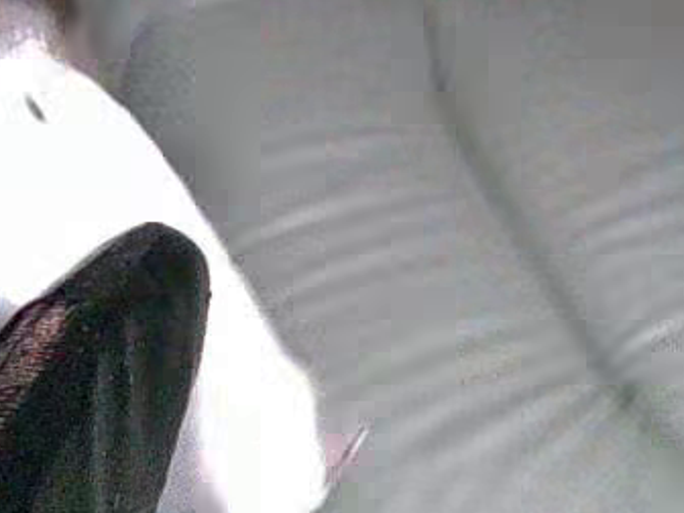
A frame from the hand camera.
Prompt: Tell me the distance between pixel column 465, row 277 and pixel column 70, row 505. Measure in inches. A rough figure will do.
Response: 17

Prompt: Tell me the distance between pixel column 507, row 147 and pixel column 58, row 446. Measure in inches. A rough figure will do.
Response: 21

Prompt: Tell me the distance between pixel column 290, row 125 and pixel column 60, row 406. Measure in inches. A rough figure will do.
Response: 19

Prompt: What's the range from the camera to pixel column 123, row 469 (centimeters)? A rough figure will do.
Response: 8

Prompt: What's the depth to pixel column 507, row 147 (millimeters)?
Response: 577

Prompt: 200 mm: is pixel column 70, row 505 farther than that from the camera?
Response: no

